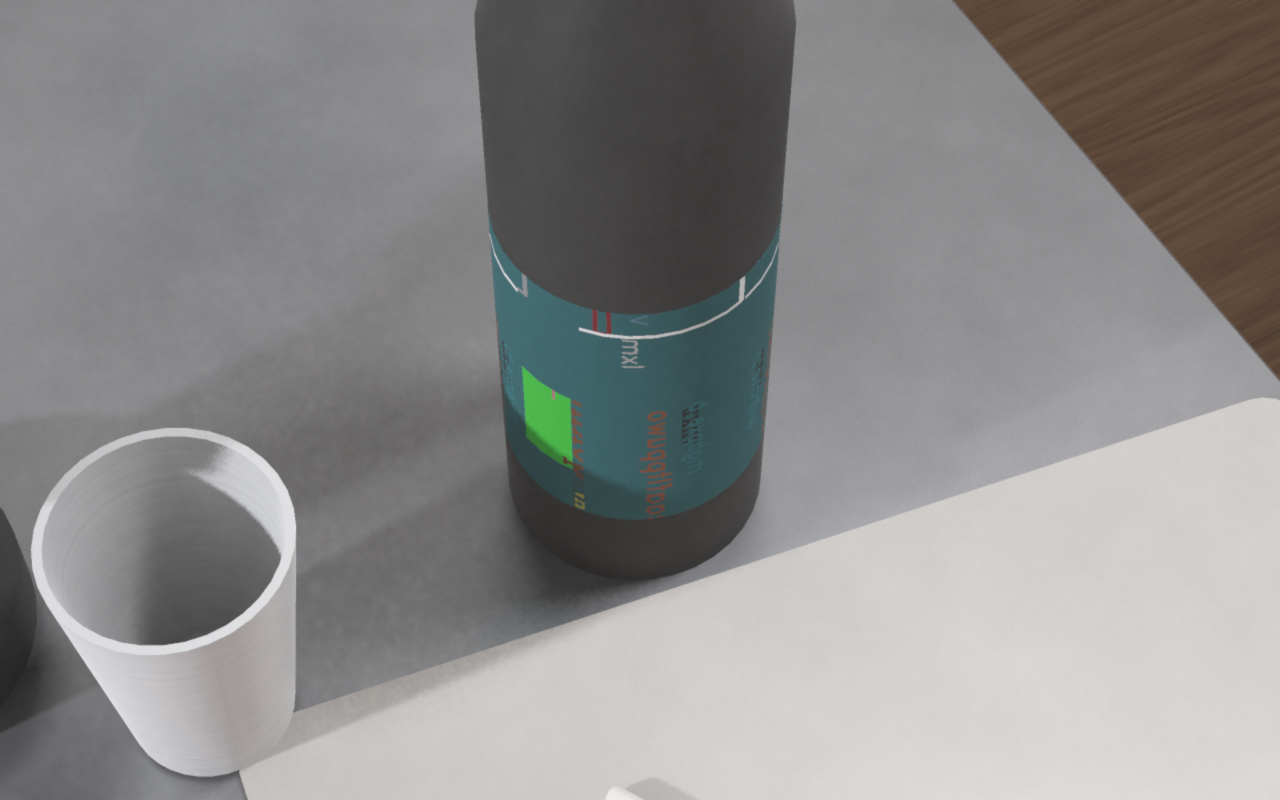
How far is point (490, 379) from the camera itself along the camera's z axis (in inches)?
36.27

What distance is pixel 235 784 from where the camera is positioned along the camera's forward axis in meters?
0.834

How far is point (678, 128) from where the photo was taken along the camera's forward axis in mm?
682

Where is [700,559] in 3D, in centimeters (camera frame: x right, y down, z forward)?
(2.1, 5.4, 87.7)

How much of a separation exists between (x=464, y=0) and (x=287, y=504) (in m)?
0.318

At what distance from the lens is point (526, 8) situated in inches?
26.77

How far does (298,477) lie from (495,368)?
0.267 feet

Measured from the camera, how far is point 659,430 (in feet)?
2.623

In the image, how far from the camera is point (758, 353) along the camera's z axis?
2.635 feet

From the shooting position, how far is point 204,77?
0.999 metres

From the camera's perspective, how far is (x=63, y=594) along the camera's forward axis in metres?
0.774

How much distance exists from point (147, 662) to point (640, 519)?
0.177m

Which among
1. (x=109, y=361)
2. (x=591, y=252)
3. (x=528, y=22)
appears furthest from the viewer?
(x=109, y=361)

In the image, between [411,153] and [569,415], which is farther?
[411,153]

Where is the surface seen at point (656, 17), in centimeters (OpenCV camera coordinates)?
(0.4, -9.9, 66.6)

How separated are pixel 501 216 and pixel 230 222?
242 mm

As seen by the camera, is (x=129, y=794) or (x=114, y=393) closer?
(x=129, y=794)

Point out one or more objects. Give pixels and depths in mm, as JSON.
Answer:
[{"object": "cup", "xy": [173, 578], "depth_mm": 833}]
